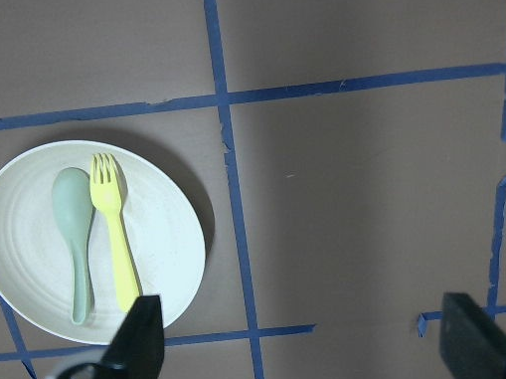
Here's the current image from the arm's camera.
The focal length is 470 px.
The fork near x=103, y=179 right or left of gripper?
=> left
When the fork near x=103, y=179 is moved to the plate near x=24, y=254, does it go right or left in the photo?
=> left
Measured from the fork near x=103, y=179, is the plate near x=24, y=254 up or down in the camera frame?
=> down
